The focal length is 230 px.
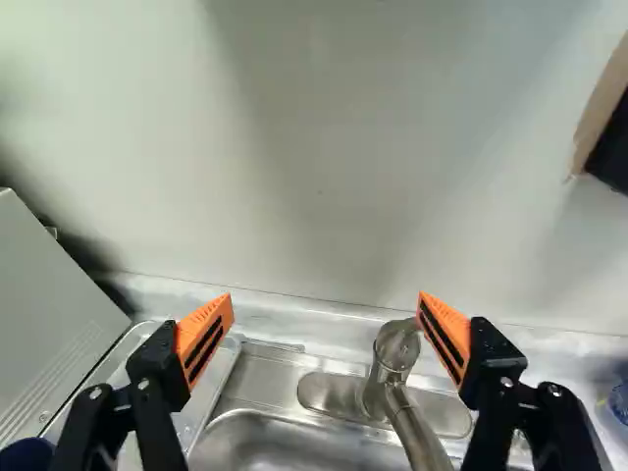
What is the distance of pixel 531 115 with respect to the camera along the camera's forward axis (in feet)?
0.629

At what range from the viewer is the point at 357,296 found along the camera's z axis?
38.5 cm

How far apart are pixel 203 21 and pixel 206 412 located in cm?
47.4

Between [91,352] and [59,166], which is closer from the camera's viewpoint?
[59,166]

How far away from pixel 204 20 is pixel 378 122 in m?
0.171

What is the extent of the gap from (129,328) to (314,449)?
0.407 m

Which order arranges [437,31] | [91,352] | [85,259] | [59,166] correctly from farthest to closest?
[85,259]
[91,352]
[59,166]
[437,31]

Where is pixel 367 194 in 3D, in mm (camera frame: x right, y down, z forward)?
(51, -57, 268)

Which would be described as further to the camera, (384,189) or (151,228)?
(151,228)

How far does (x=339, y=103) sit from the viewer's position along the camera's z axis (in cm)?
21.5

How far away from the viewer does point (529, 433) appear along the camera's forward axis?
0.103 m

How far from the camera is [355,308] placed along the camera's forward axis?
394 mm

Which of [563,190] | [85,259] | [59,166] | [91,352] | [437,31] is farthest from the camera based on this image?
[85,259]

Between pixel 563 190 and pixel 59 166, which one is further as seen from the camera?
pixel 59 166

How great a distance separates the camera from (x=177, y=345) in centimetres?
12.0

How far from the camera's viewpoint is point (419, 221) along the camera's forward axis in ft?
0.909

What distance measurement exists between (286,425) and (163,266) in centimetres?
34.6

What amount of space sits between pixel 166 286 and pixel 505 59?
0.565m

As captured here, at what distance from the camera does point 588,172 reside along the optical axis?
0.676ft

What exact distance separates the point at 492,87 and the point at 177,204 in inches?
14.97

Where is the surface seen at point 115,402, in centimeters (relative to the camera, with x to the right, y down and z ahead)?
(-9.2, 7.0, 10.2)

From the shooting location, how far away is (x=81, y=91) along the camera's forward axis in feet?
0.832

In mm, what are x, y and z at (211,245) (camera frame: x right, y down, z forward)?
(-177, 1, 374)
